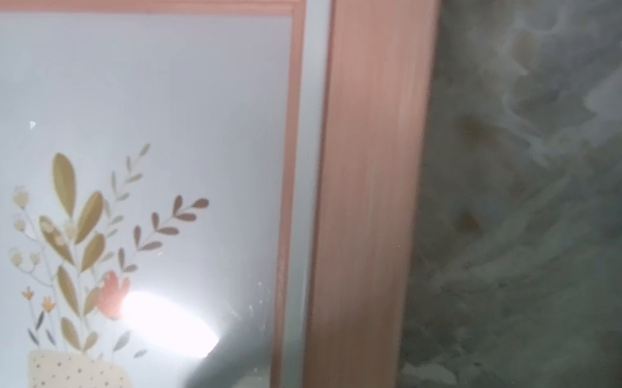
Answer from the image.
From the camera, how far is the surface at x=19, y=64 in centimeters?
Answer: 8.7
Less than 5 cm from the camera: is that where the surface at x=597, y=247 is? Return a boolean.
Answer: False
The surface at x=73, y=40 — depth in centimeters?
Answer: 8.5
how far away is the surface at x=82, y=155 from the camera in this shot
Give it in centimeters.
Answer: 8.7
